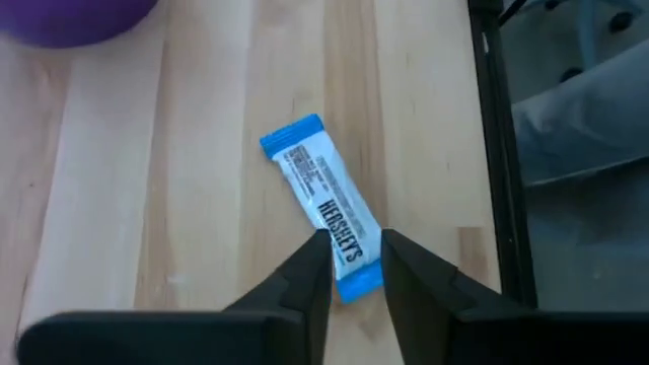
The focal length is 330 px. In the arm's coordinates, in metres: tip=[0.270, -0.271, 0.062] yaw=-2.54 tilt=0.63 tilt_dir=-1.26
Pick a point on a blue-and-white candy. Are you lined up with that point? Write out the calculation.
Blue-and-white candy: pixel (325, 206)
Going straight down, the gripper lands at: (323, 251)
Error right in the picture: about -0.002 m
Error up in the picture: about 0.021 m
Picture right, in the arm's axes = (cos(yaw), sin(yaw)) = (cos(-2.54), sin(-2.54)) = (-0.824, -0.566)
Picture up, in the arm's axes = (-sin(yaw), cos(yaw)) = (0.566, -0.824)
Move = error right * picture right + error up * picture up = -0.002 * (-0.824, -0.566) + 0.021 * (0.566, -0.824) = (0.014, -0.016) m
New position = tip + move = (0.270, -0.271) + (0.014, -0.016) = (0.284, -0.287) m
Distance to move = sqrt(0.014^2 + (-0.016)^2) = 0.021 m
Lined up (within 0.02 m)? 0.021 >= 0.02, so no
